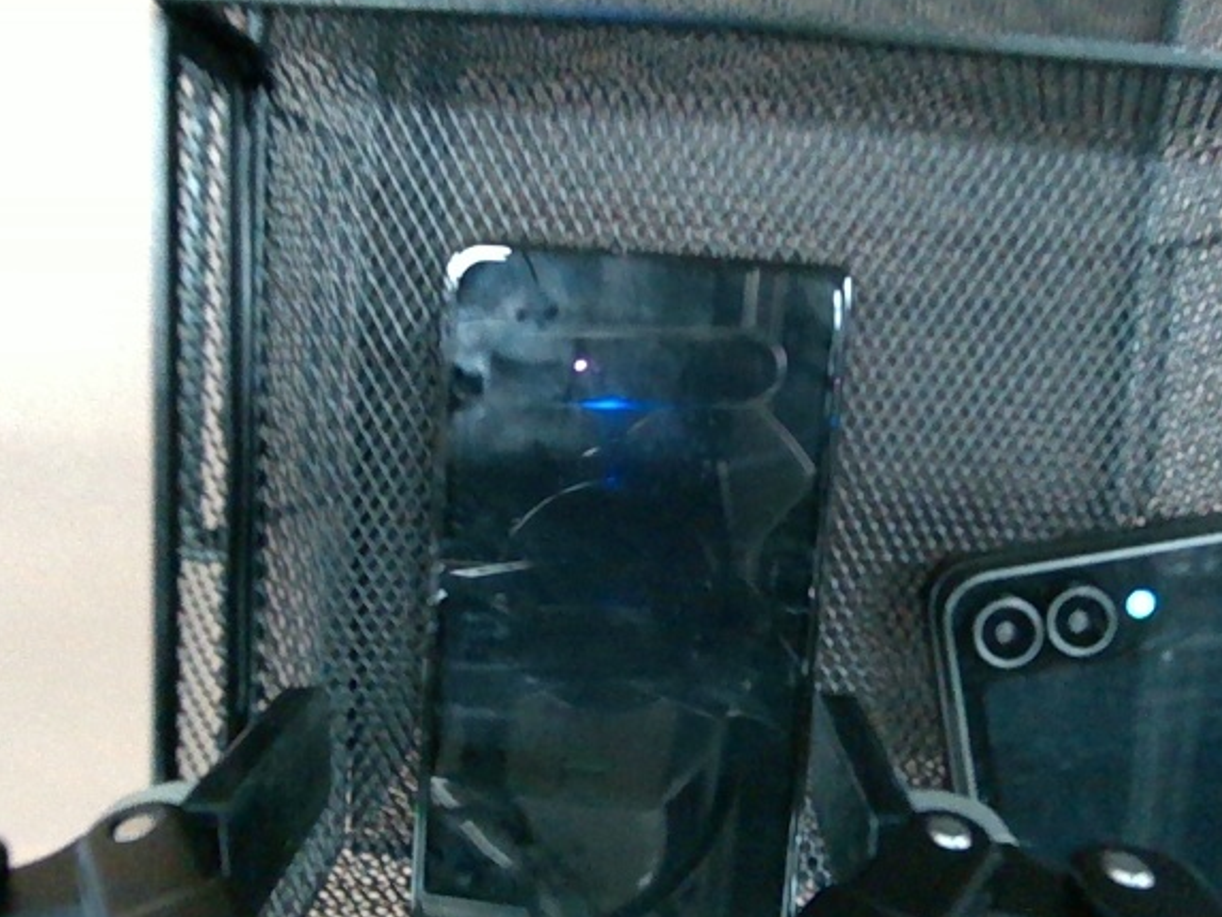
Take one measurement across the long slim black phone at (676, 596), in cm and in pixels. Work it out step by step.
True span ≈ 6.6 cm
Edge pixels: (441, 580), (811, 606)
Apparent span = √((811 - 441)² + (606 - 580)²) = 371 px
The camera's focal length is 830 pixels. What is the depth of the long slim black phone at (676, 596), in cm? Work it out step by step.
Depth = focal length × true span / apparent span = 830 × 6.6 / 371 = 14.8 cm
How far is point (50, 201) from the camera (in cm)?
27.5
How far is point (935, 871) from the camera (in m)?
0.098
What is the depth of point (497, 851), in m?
0.151
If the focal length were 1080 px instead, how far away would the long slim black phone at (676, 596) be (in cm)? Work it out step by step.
Depth = focal length × true span / apparent span = 1080 × 6.6 / 371 = 19.2 cm
